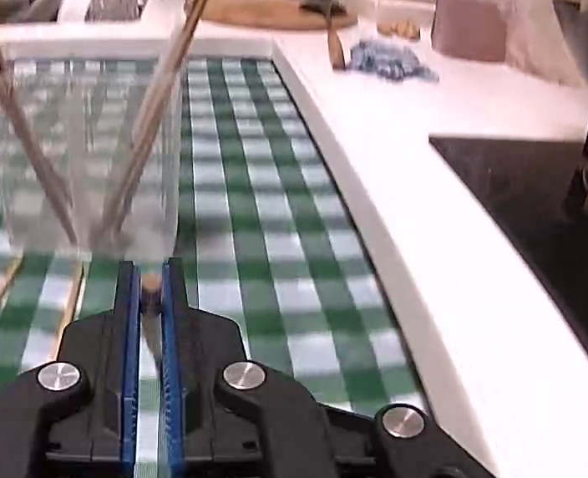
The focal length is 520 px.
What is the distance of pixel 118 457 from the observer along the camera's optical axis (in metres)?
0.068

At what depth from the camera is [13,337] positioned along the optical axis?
0.996ft

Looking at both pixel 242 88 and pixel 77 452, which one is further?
pixel 242 88

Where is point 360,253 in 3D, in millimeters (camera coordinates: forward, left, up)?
(440, -57, -13)

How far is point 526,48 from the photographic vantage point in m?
0.779

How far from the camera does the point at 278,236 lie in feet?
1.462

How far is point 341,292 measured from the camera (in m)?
0.397

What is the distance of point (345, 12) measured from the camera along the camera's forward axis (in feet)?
2.961

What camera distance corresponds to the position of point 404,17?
92.4cm

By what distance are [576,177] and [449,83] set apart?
283mm

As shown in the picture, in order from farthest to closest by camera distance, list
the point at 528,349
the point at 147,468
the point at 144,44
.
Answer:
the point at 144,44 → the point at 528,349 → the point at 147,468

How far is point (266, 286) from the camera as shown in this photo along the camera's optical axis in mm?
392

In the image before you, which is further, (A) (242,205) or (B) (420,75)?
(B) (420,75)

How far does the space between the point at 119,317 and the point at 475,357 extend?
0.774ft

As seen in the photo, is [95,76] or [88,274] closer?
[95,76]

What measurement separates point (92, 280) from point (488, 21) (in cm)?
74.9

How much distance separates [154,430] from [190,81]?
58.1cm

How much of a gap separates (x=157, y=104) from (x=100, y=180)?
3.01 inches

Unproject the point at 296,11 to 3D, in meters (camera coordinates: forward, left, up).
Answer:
(0.910, -0.021, 0.425)

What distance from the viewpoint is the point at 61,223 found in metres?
0.372

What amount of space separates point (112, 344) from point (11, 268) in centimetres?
32.0

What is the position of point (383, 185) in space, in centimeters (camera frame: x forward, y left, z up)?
(43.0, -7.7, 4.3)

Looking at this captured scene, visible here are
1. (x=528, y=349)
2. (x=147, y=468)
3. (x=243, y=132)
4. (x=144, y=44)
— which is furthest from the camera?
(x=144, y=44)
